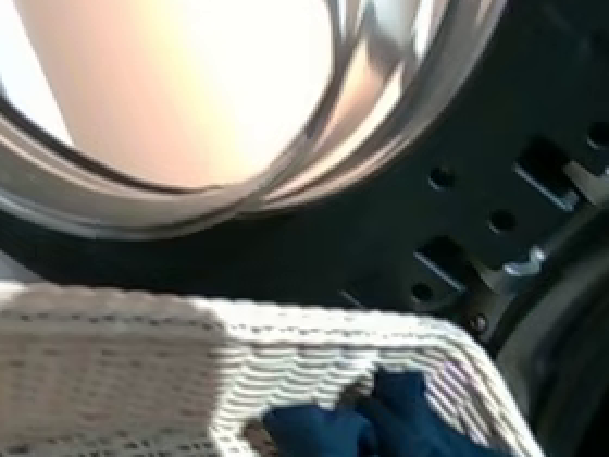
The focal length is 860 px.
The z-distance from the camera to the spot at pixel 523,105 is 33.1 centimeters.
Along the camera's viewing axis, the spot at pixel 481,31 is 31.7 centimeters out.
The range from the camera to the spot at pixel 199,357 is 30.6 centimeters.
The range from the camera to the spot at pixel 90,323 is 25.8 centimeters.
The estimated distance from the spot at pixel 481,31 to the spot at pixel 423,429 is 16.4 centimeters.
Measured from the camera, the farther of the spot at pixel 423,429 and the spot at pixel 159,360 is the spot at pixel 423,429.
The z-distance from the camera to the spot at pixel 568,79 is 32.0 centimeters.
